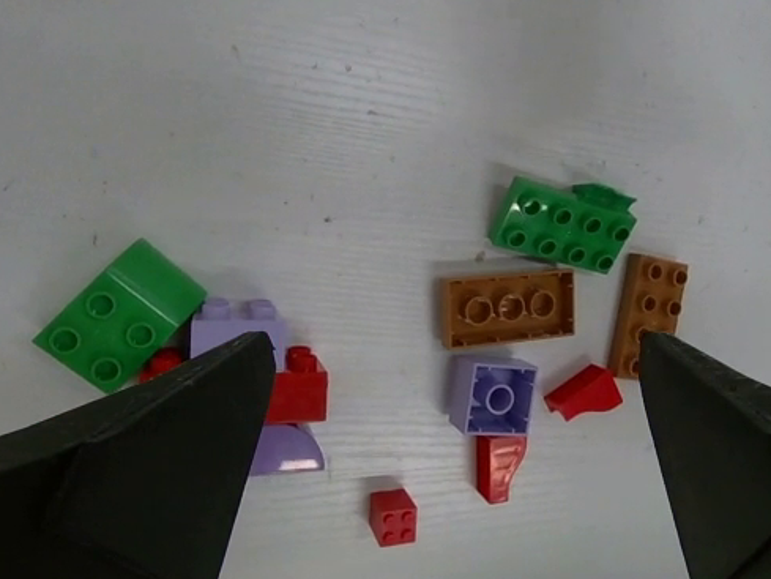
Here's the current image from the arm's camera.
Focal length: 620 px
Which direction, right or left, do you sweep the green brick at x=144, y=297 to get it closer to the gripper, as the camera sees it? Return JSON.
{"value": "right"}
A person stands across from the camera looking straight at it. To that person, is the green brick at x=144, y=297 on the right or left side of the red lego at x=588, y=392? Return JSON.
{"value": "right"}
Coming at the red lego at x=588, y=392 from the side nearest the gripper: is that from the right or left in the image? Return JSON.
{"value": "left"}
